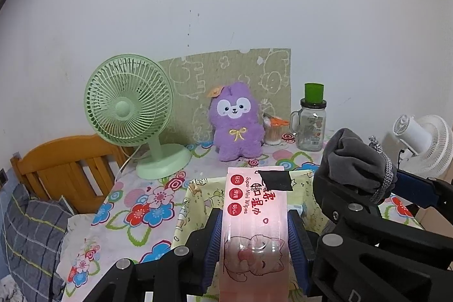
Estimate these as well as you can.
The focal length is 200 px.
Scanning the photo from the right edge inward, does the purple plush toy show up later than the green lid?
Yes
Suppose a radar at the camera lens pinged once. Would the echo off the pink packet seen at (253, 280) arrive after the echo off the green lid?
No
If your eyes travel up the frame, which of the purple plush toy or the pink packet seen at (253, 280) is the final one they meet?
The purple plush toy
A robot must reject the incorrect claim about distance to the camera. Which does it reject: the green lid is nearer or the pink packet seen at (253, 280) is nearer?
The green lid is nearer
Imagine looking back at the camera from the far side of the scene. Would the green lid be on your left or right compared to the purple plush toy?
Left
